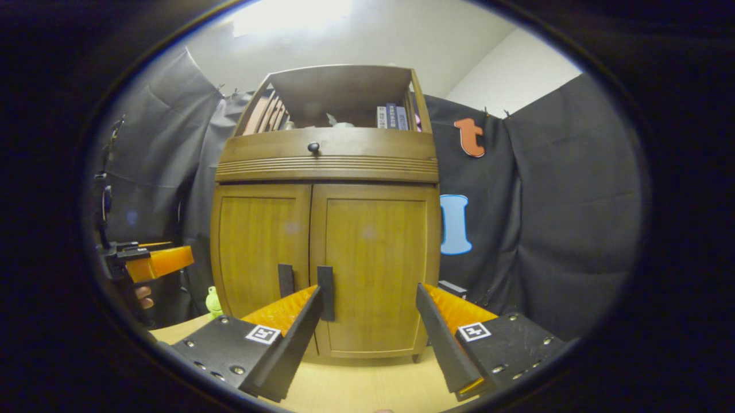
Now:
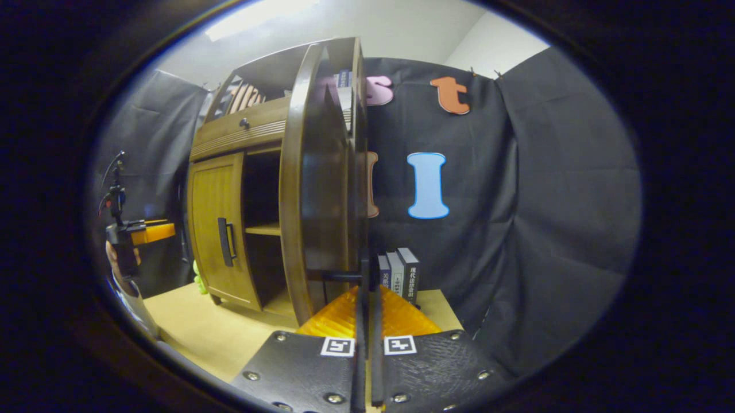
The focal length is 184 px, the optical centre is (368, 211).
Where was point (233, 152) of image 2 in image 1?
[292, 182]
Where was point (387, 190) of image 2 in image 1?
hidden
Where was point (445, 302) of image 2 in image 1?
hidden
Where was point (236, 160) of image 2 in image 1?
[296, 190]
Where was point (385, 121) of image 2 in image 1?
hidden
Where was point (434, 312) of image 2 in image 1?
hidden
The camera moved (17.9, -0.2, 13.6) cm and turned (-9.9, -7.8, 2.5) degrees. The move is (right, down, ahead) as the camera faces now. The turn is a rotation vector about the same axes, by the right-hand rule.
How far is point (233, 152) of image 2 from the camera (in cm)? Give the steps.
In image 1: (292, 182)
Lens distortion: too large to triangulate
Depth ~ 34.0 cm
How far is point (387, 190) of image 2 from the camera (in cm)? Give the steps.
In image 1: hidden, so can't triangulate
Depth ~ 70.2 cm
